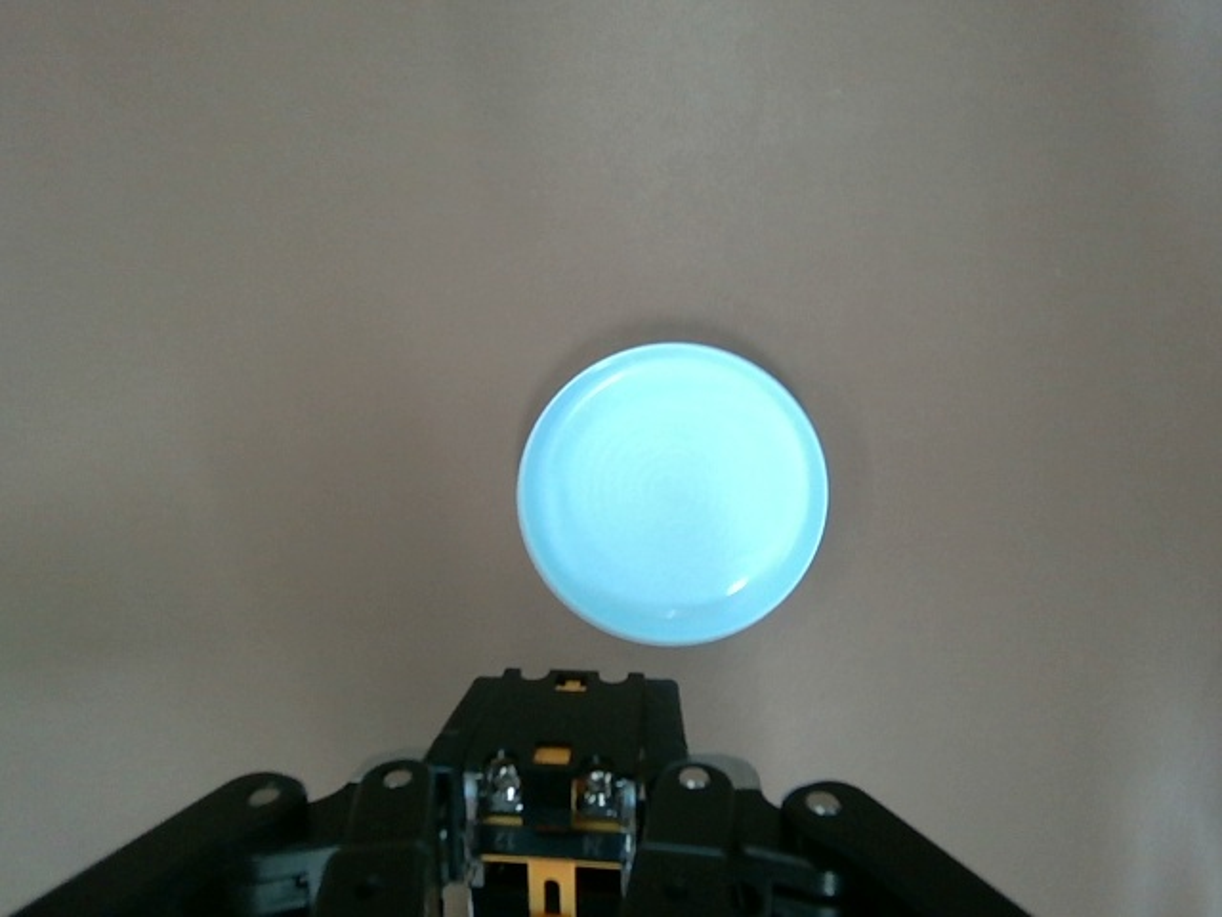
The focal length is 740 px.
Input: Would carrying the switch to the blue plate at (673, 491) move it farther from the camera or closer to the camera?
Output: Farther.
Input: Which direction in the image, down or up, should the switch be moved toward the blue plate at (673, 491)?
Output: Up.
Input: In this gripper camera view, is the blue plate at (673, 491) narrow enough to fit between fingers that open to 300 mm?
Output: Yes.
